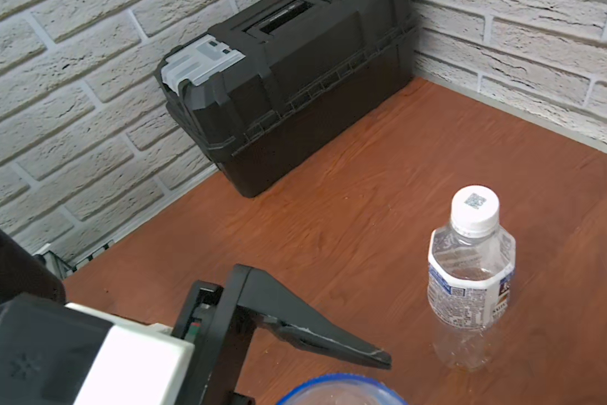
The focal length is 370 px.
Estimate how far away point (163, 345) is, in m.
0.097
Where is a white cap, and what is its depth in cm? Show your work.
Position in the image: (473, 208)
Endpoints: (451, 210), (499, 212)
Apparent size = √((499 − 451)² + (212 − 210)²) = 48 px
Physical size ≈ 3.0 cm
Depth = focal length × physical size / apparent size = 370 × 3.0 / 48 = 23.1 cm
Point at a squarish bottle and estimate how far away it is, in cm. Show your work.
Position in the image: (473, 249)
Endpoints: (428, 275), (512, 278)
Apparent size = √((512 − 428)² + (278 − 275)²) = 84 px
Physical size ≈ 5.9 cm
Depth = focal length × physical size / apparent size = 370 × 5.9 / 84 = 26.0 cm
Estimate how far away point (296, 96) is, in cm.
56.2
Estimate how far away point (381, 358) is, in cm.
18.3
